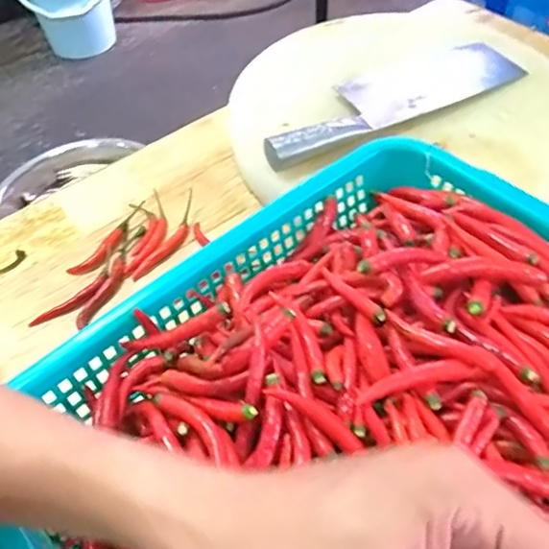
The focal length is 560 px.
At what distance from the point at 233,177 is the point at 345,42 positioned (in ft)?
0.805

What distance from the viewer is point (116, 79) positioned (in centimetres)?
207.5

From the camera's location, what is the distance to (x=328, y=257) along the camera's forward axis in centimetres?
38.3

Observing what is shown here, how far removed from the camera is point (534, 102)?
23.04 inches

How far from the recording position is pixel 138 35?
221.5cm

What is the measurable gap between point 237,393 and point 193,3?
7.980ft

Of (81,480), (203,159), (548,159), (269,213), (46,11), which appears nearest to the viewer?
(81,480)

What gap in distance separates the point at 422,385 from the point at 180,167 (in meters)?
0.402

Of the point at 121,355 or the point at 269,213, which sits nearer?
the point at 121,355

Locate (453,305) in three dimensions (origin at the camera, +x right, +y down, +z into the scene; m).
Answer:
(0.110, 0.019, 0.343)

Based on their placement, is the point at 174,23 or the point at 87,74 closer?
the point at 87,74

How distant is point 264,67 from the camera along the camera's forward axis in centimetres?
67.3

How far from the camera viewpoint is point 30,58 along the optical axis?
85.21 inches

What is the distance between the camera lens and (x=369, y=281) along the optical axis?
342 mm

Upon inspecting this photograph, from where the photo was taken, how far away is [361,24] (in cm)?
70.9

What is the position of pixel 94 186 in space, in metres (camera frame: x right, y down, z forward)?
(-0.192, -0.094, 0.597)

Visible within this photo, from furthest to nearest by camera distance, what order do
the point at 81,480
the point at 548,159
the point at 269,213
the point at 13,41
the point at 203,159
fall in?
the point at 13,41 → the point at 203,159 → the point at 548,159 → the point at 269,213 → the point at 81,480

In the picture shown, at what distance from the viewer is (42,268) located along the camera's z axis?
0.533m

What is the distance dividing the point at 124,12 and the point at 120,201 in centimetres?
200.8

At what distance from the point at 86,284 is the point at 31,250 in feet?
0.254

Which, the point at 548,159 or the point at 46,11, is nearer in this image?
the point at 548,159

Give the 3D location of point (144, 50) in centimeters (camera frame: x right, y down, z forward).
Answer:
(-50.2, -86.6, 216.1)

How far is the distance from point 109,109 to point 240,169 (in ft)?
5.352
